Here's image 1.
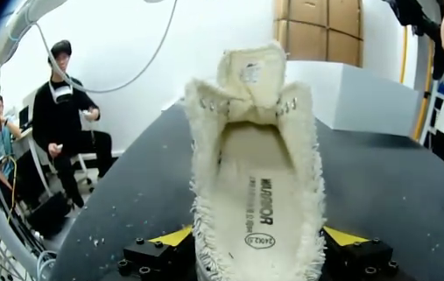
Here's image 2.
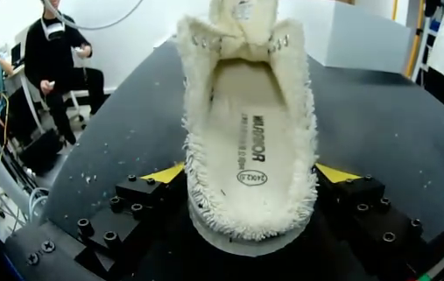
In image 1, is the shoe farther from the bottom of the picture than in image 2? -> no
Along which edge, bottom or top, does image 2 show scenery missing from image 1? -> bottom
